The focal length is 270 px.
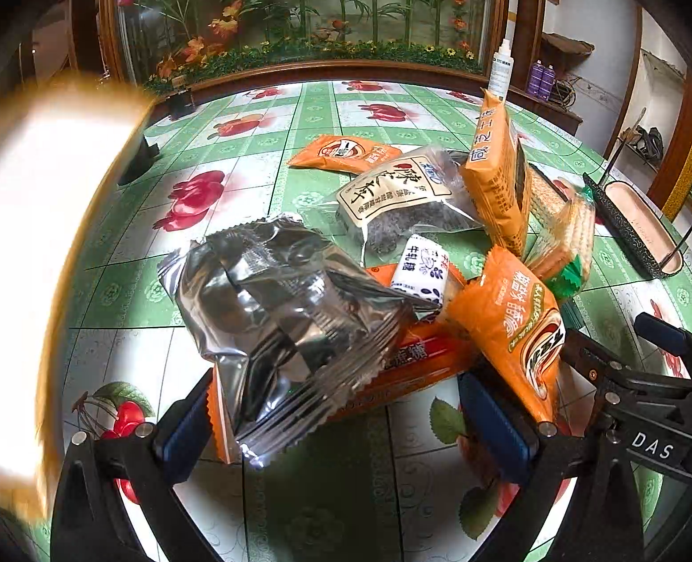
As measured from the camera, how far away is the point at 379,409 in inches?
4.13

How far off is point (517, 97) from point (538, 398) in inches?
58.76

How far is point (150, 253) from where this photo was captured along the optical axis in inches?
6.49

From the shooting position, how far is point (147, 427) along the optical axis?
2.37 inches

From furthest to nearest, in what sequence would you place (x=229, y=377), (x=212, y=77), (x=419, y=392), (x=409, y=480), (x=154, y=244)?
(x=212, y=77) → (x=154, y=244) → (x=419, y=392) → (x=409, y=480) → (x=229, y=377)

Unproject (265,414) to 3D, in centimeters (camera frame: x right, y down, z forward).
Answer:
(-2.1, 3.4, 6.2)

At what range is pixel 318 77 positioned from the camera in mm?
935

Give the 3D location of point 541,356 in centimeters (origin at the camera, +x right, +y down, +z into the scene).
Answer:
(7.6, 2.8, 8.3)

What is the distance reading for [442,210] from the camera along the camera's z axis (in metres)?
0.138

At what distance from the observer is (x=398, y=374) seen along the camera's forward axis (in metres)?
0.091

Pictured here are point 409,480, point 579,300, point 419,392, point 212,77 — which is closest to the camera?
point 409,480

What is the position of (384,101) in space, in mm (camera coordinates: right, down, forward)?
(63, -300, 380)

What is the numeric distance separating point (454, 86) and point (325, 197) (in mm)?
1297

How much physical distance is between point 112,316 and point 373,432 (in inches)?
6.87

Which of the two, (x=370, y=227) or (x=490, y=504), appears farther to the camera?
(x=370, y=227)

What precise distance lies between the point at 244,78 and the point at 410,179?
3.930ft

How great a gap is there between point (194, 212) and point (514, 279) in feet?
0.716

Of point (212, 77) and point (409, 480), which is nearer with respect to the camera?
point (409, 480)

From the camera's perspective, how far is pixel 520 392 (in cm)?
7.6

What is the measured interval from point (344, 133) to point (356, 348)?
27.5 cm

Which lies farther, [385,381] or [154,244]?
[154,244]

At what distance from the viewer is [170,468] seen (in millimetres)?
52

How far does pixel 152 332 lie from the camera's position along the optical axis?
0.126 m
